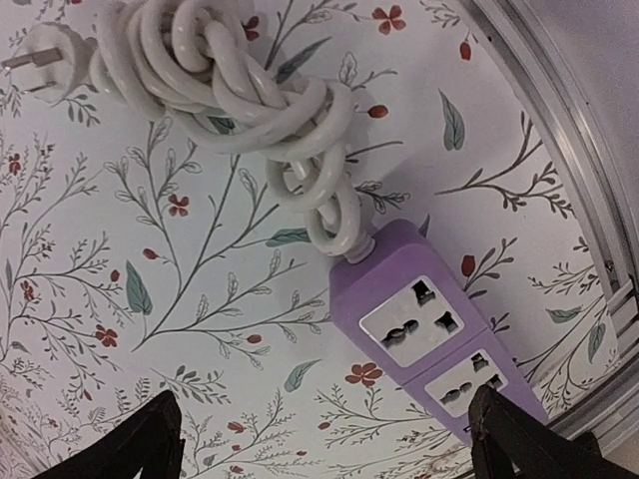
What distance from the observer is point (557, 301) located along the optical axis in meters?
0.161

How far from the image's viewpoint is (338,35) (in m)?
0.127

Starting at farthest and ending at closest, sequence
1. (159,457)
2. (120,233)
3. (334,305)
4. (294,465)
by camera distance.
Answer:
(294,465) > (120,233) > (334,305) > (159,457)

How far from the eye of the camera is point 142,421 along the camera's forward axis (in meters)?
0.072

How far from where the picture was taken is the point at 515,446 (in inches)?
2.49

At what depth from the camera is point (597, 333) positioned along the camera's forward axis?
16.7 cm

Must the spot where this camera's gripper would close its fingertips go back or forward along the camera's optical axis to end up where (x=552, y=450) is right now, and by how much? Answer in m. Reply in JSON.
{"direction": "back", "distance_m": 0.041}

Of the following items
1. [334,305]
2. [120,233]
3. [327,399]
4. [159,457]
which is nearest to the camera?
[159,457]

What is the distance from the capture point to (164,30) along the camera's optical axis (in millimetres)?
93

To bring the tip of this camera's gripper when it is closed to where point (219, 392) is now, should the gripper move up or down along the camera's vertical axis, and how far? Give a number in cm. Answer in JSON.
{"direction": "down", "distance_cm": 4.3}

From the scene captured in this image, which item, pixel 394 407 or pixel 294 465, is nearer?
pixel 394 407

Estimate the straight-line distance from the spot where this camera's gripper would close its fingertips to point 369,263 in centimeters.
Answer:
6.0

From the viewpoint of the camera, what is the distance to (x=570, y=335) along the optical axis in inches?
6.61

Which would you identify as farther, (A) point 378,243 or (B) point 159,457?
(A) point 378,243

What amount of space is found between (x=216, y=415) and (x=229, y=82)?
198 millimetres

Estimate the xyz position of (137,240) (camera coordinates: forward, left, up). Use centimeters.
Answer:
(16.1, 9.6, -0.2)

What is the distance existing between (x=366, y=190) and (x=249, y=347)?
0.105 metres

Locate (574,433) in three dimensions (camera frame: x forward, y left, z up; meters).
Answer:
(0.200, -0.215, -0.166)

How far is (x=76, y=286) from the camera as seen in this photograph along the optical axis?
0.173 m

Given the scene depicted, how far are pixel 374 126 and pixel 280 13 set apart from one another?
0.065 m

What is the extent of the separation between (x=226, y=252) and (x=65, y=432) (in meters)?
0.286

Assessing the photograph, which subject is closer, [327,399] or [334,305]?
[334,305]

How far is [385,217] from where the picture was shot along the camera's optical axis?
151 millimetres

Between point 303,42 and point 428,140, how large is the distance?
69 millimetres

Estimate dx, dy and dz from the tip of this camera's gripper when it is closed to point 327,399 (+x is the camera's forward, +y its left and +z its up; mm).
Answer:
(94, -3, -43)

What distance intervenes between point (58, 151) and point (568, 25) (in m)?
0.286

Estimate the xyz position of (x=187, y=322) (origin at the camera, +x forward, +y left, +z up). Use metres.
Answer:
(0.175, 0.074, -0.047)
